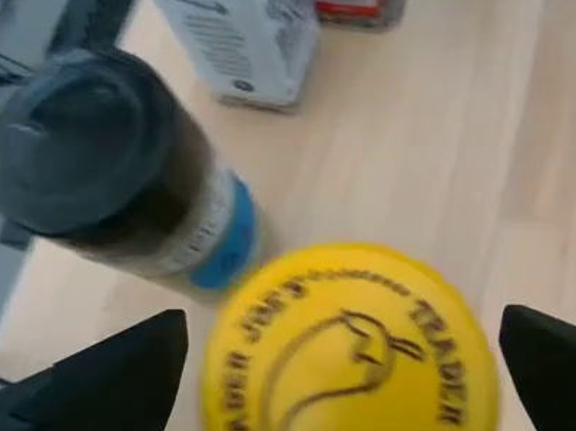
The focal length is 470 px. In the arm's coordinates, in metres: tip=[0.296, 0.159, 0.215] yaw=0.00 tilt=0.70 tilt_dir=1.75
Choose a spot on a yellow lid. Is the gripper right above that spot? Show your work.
Yellow lid: pixel (351, 395)
Spot straight below the gripper: (351, 329)
Offset right in the image ~ 0.002 m
Offset up in the image ~ -0.016 m
Image right, in the arm's axes = (cos(yaw), sin(yaw)) = (cos(0.00), sin(0.00)) = (1.000, 0.000)
Image up, in the arm's axes = (-sin(yaw), cos(yaw)) = (0.000, 1.000)
Move = offset right * image right + offset up * image up = 0.002 * (1.000, 0.000) + (-0.016) * (0.000, 1.000) = (0.002, -0.016) m
Goal = tip + move = (0.296, 0.159) + (0.002, -0.016) = (0.298, 0.143) m
Length of the move = sqrt(0.002**2 + (-0.016)**2) = 0.016 m
Lined up (within 0.02 m)? 0.016 < 0.02, so yes
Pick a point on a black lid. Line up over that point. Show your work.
Black lid: pixel (80, 143)
Spot straight below the gripper: (351, 329)
Offset right in the image ~ -0.051 m
Offset up in the image ~ 0.033 m
Image right, in the arm's axes = (cos(yaw), sin(yaw)) = (cos(0.00), sin(0.00)) = (1.000, 0.000)
Image up, in the arm's axes = (-sin(yaw), cos(yaw)) = (0.000, 1.000)
Move = offset right * image right + offset up * image up = -0.051 * (1.000, 0.000) + 0.033 * (0.000, 1.000) = (-0.051, 0.033) m
Goal = tip + move = (0.296, 0.159) + (-0.051, 0.033) = (0.245, 0.192) m
Length of the move = sqrt((-0.051)**2 + 0.033**2) = 0.061 m
Already lined up (within 0.02 m)? 0.061 >= 0.02, so no
